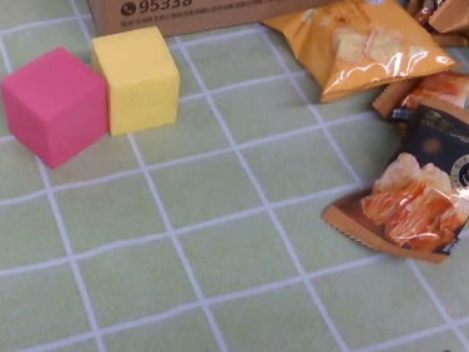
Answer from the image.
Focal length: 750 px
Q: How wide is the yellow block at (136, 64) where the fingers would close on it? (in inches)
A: 1.4 inches or so.
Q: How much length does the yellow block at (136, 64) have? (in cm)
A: Estimated 4.9 centimeters.
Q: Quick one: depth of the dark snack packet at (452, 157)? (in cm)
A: Its depth is about 35.1 centimeters.
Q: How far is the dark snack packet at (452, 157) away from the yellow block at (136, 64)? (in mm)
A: Somewhere around 155 millimeters.
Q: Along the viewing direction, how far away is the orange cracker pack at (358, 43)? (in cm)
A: The orange cracker pack at (358, 43) sits about 40.1 centimeters away.
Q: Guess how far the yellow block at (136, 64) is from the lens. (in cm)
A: 37.4 centimeters.
